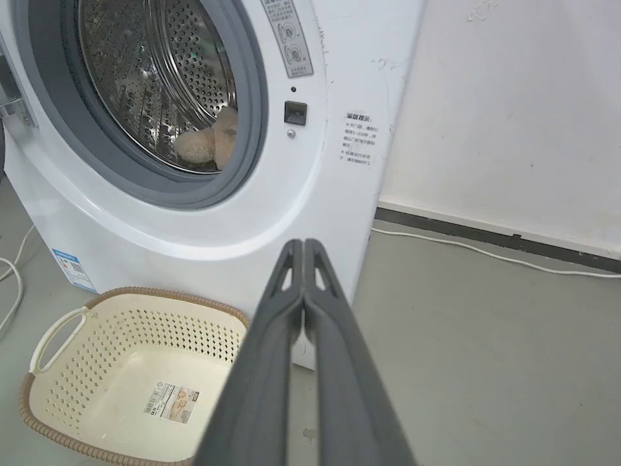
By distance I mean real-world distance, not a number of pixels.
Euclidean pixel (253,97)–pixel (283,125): 4 centimeters
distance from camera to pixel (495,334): 70 centimeters
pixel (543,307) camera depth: 76 centimeters
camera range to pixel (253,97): 31 centimeters
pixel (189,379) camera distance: 56 centimeters
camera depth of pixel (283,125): 32 centimeters
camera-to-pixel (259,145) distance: 35 centimeters
